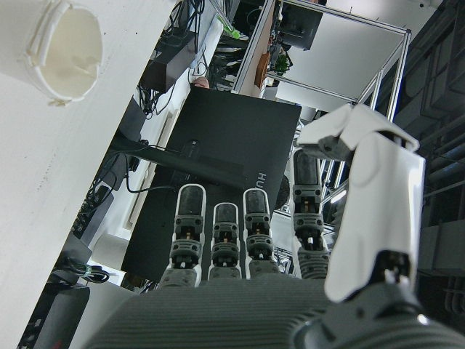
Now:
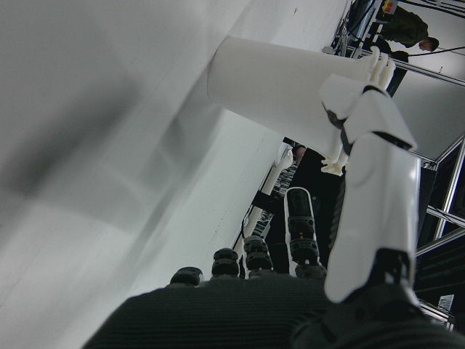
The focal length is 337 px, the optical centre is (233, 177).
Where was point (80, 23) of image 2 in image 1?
out of view
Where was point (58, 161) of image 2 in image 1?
out of view
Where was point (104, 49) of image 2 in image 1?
out of view
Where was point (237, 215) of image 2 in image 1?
[83, 163]
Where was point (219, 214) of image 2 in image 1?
[42, 161]
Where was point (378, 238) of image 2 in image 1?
on the gripper
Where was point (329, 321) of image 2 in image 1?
on the gripper
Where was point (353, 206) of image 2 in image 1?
on the gripper
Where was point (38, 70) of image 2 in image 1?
out of view
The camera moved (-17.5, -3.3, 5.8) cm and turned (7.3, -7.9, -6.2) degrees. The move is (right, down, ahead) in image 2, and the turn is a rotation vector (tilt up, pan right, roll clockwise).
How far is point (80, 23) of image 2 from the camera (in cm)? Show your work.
Match in image 1: out of view, so can't triangulate
Estimated depth ≈ 13.1 cm
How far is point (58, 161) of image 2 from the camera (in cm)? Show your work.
Match in image 1: out of view, so can't triangulate
Estimated depth ≈ 14.9 cm
